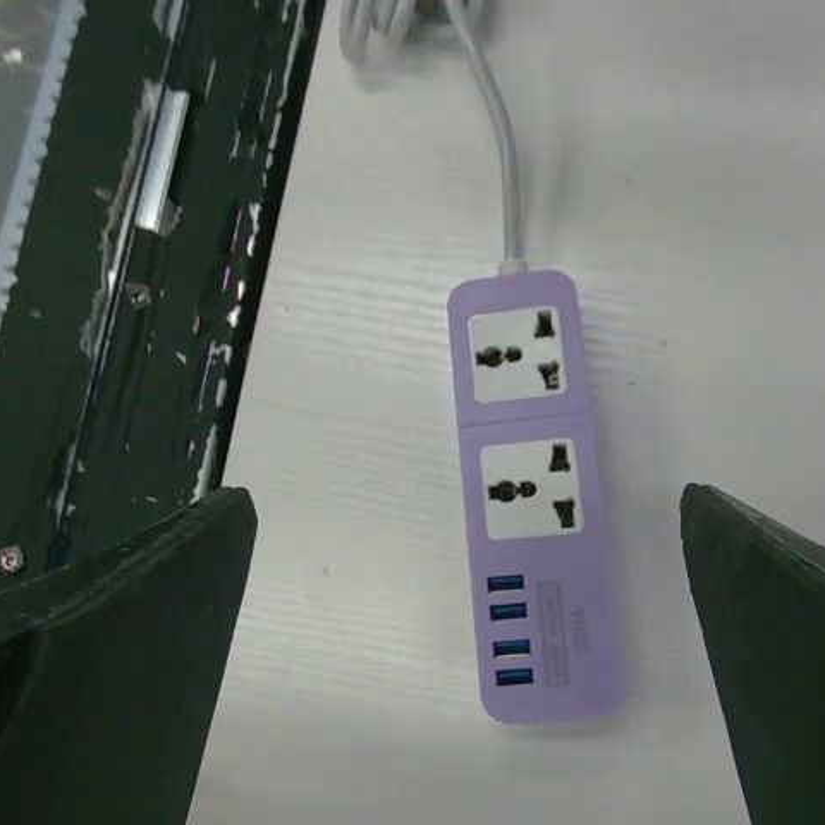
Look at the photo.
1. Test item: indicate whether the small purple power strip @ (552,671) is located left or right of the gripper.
right
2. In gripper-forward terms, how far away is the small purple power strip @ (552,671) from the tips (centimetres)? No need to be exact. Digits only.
1
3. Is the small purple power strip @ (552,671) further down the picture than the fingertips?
yes
